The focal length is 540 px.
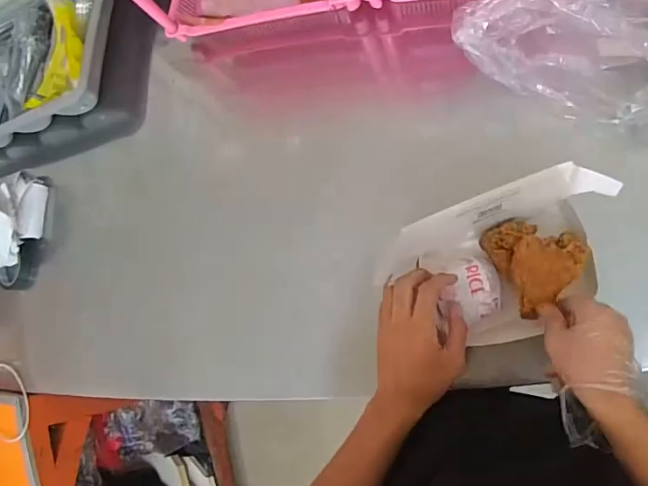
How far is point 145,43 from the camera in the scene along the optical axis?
916 mm

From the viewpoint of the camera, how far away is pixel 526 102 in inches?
24.70

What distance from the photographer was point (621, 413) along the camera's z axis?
38.8 cm

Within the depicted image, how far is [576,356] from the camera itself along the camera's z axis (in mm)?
436

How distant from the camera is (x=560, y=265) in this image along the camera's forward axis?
51.0cm

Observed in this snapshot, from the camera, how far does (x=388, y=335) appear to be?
55.6 cm

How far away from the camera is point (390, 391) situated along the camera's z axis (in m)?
0.54

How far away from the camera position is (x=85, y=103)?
0.78 m
